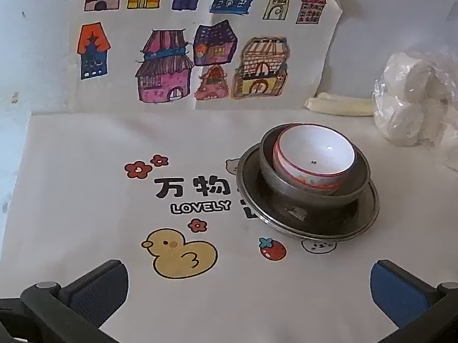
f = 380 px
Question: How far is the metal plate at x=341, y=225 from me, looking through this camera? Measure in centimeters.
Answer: 38.3 centimeters

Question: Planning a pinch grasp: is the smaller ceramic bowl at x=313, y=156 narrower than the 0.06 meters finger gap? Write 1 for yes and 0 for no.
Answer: 0

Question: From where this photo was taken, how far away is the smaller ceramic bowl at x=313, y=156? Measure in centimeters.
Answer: 40.9 centimeters

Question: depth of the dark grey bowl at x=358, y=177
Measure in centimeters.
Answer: 39.7 centimeters

